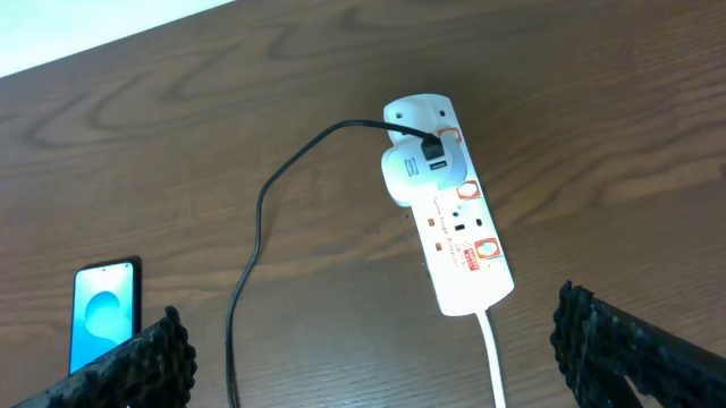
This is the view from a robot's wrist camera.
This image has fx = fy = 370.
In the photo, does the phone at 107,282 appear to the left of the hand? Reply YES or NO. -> YES
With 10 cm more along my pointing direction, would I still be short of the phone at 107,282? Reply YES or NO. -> YES
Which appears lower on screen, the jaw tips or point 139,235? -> the jaw tips
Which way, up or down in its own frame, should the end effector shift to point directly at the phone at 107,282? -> down
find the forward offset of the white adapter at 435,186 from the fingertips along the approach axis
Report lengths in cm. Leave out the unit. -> 20.8
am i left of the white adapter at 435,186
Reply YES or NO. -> YES
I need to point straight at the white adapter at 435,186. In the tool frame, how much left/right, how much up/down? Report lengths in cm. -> right: 6.0, down: 4.2
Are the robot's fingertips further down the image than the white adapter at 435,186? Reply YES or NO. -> YES
